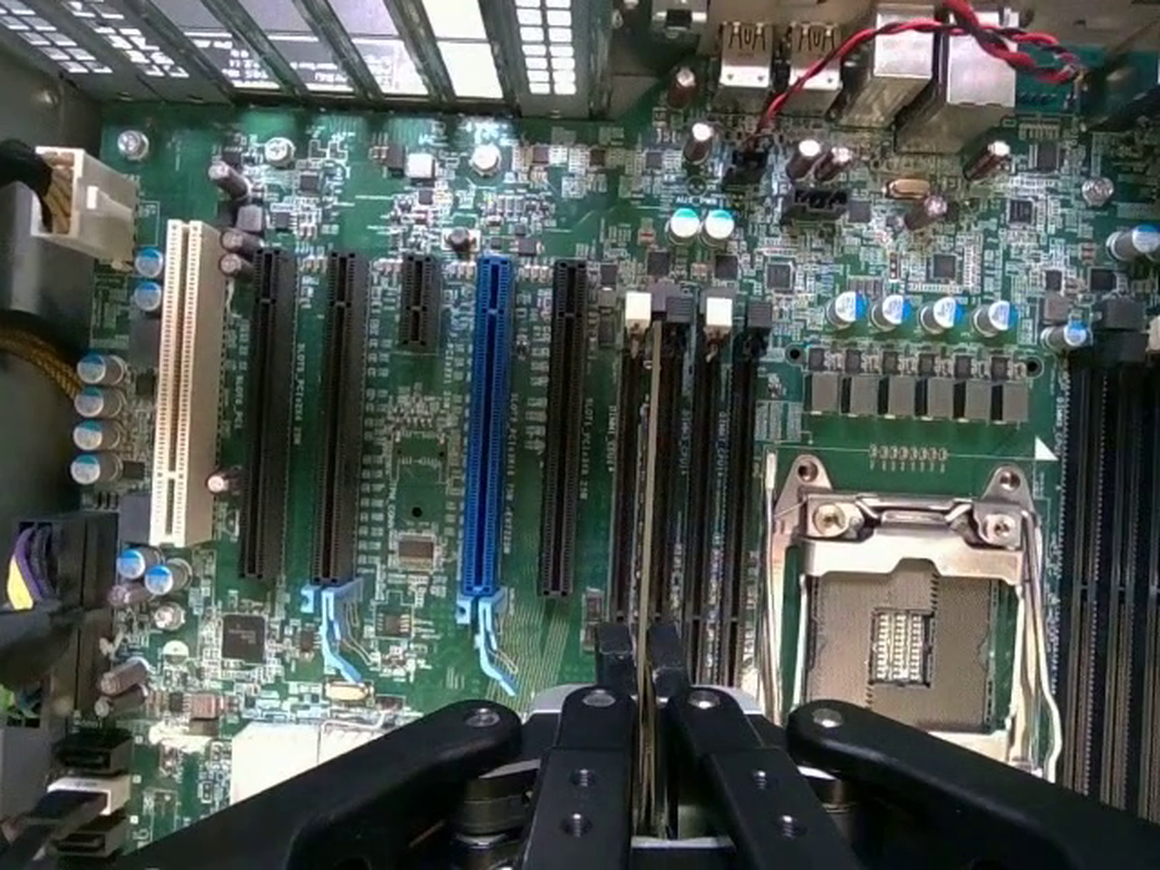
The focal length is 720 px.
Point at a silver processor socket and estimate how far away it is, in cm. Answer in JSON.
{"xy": [907, 615], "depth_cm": 19.3}
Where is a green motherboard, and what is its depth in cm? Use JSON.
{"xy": [408, 526], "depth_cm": 19.8}
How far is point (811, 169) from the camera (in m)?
0.19
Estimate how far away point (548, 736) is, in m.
0.11
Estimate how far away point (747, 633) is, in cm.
19.4
